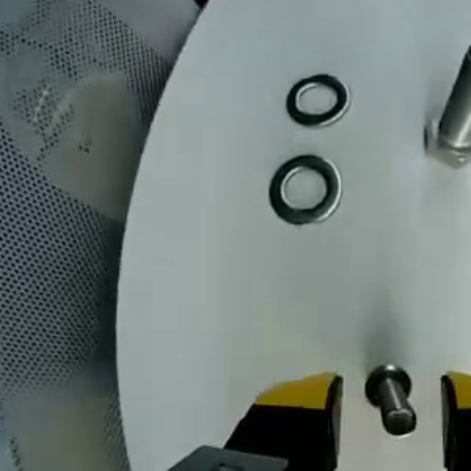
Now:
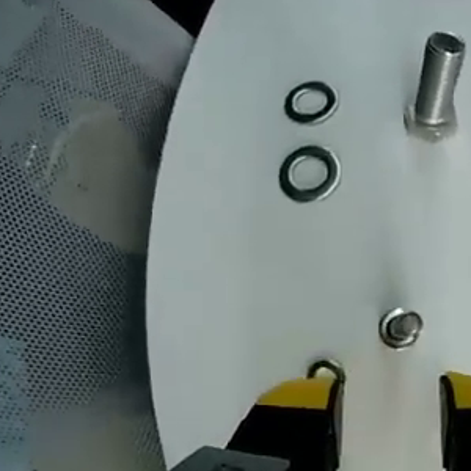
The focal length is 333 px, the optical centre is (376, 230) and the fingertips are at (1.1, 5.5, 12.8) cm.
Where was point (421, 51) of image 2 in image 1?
[458, 59]
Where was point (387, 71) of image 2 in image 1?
[411, 74]
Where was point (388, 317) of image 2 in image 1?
[385, 347]
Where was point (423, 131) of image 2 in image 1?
[445, 153]
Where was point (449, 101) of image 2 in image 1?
out of view
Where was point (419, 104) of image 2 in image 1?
[446, 121]
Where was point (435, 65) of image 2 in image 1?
out of view
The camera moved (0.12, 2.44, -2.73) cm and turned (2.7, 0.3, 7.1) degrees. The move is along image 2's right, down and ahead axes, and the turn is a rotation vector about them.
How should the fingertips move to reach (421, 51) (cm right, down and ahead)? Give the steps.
In image 1: (458, 59)
Lens distortion: too large to triangulate
Estimated depth: about 22.4 cm
Right of the camera: about 3.4 cm
Down from the camera: about -13.6 cm
From the fingertips = (right, down, depth) - fingertips = (3.4, -13.6, 22.4) - (1.1, 5.5, 12.8) = (2.3, -19.1, 9.6) cm
Between the fingers? no
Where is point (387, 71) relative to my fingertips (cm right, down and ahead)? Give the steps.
In image 1: (411, 74)
Lens distortion: too large to triangulate
Estimated depth: about 21.6 cm
Right of the camera: about 0.7 cm
Down from the camera: about -11.2 cm
From the fingertips = (right, down, depth) - fingertips = (0.7, -11.2, 21.6) - (1.1, 5.5, 12.8) = (-0.4, -16.7, 8.8) cm
Between the fingers? no
